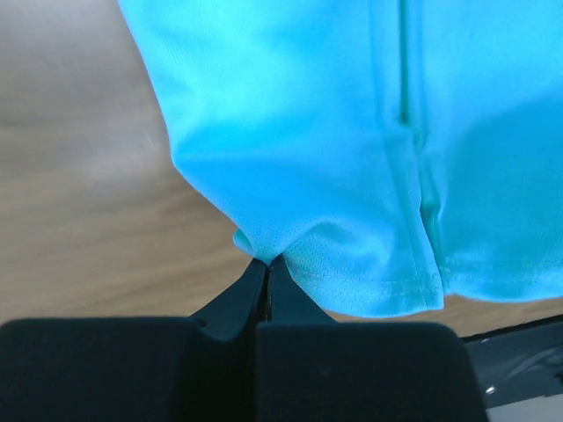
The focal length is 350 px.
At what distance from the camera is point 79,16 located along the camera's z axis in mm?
136

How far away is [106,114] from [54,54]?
29 millimetres

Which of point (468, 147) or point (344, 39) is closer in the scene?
point (344, 39)

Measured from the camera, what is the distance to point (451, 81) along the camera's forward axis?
15.3cm

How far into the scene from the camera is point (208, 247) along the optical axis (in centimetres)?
20.5

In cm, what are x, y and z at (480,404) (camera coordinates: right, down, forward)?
(1.7, 1.6, 2.9)

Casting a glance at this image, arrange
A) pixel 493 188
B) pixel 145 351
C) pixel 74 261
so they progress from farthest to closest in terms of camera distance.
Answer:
1. pixel 74 261
2. pixel 493 188
3. pixel 145 351

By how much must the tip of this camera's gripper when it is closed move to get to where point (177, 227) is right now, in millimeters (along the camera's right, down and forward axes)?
(-54, -12, 45)

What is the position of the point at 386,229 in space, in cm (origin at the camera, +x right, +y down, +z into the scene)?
(4.6, 0.7, 15.5)

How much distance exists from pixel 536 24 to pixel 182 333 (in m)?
0.190

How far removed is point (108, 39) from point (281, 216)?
0.337 ft

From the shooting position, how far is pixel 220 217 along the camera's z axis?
195mm

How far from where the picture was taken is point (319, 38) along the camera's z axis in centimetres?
14.0

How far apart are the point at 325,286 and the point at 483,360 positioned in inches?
10.03

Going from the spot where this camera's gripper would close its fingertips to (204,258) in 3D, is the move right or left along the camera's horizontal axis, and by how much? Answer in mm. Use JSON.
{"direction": "left", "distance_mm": 42}

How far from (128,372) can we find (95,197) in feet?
0.561

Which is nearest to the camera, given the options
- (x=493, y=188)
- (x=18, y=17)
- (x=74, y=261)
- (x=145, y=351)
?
(x=145, y=351)

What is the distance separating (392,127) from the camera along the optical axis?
0.159m

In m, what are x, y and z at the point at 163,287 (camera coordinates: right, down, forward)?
(-0.076, 0.045, 0.217)

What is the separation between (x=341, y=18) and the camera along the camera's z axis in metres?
0.138

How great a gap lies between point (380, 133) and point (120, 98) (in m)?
0.119

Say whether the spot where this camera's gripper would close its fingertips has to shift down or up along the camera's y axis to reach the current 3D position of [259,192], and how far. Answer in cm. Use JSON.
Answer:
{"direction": "up", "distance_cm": 2.8}

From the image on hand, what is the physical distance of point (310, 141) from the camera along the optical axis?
15.4 centimetres

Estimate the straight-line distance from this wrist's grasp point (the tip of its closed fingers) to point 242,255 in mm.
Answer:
66

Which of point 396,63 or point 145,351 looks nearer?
point 145,351

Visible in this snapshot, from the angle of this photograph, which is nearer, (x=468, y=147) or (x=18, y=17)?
(x=18, y=17)

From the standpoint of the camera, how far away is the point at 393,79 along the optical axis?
0.497 ft
